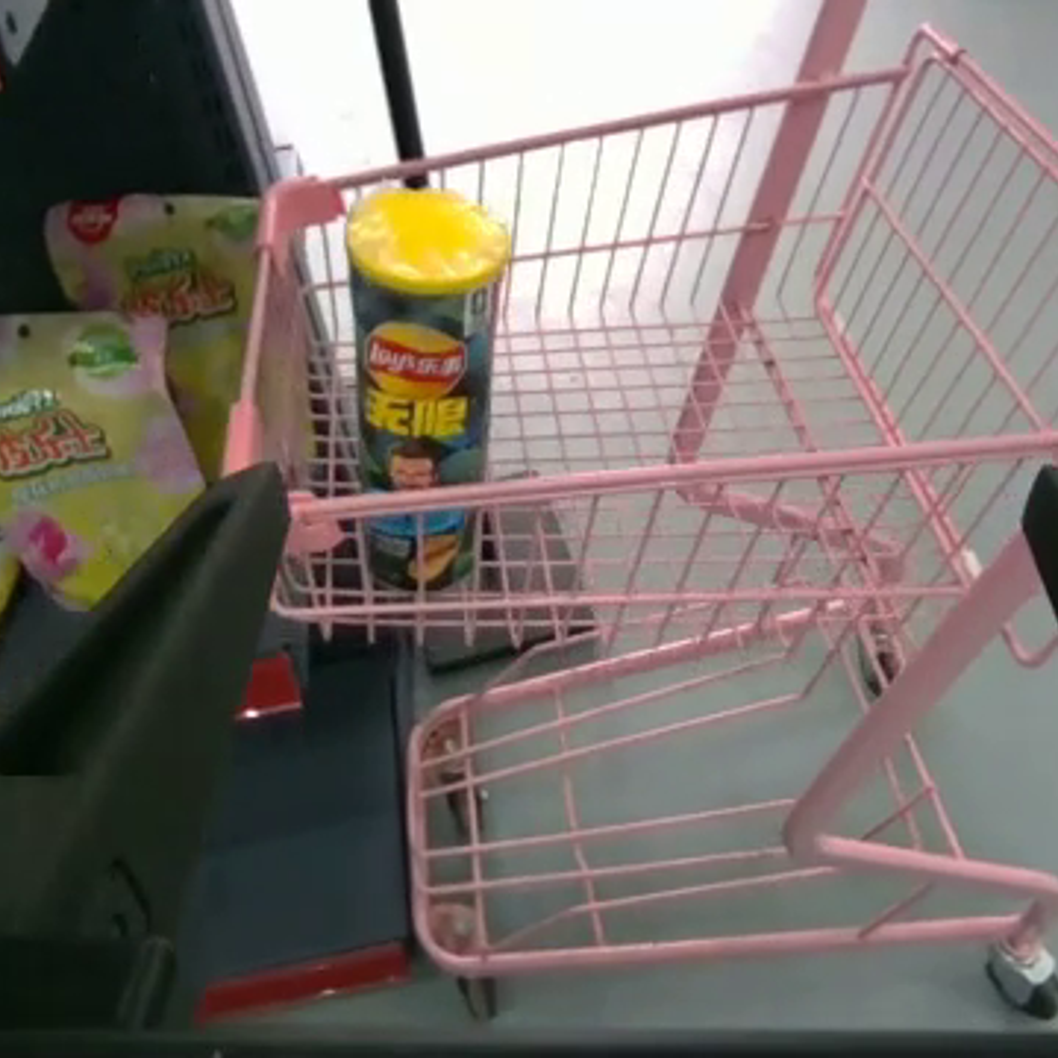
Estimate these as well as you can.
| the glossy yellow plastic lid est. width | 0.07 m |
